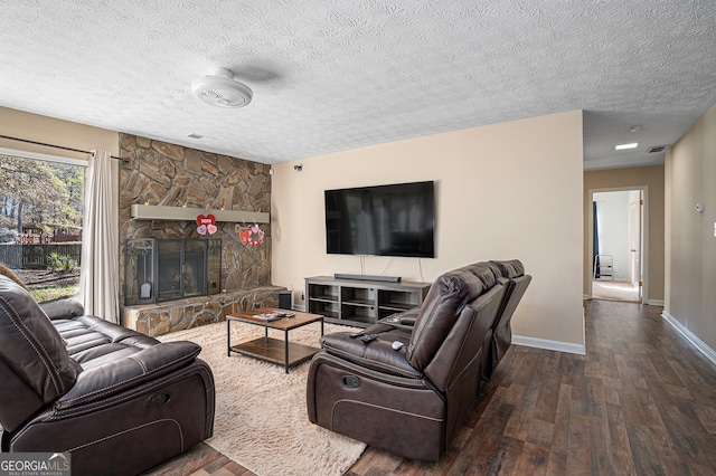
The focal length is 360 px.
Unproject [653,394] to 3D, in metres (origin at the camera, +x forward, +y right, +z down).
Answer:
(2.67, 2.22, 1.18)

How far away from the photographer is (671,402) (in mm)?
2553

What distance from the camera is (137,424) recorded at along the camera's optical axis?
1.69 m

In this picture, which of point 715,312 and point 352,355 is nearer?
point 352,355

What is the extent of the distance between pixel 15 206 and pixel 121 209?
955 millimetres

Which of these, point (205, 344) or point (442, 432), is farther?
point (205, 344)

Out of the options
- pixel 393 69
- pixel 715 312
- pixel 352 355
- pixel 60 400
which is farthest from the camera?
pixel 715 312

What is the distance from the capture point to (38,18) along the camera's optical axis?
2.06 metres

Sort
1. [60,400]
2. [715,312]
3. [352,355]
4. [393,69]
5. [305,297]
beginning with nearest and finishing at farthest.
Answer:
1. [60,400]
2. [352,355]
3. [393,69]
4. [715,312]
5. [305,297]

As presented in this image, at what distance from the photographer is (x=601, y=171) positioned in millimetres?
6562

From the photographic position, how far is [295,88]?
10.1ft

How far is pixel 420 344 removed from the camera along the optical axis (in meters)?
1.78

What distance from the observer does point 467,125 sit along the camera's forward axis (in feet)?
13.6

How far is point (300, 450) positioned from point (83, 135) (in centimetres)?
419

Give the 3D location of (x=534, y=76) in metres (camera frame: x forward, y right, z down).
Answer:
(2.84, 1.41, -1.29)

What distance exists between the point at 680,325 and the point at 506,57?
4.26 meters

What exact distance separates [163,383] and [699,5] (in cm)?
346

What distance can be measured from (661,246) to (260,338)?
667 centimetres

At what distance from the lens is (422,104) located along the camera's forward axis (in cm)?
347

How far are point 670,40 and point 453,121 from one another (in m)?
1.94

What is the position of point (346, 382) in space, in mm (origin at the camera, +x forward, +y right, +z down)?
(2002, -66, 816)

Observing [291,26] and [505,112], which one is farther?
[505,112]

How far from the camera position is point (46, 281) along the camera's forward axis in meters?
3.85
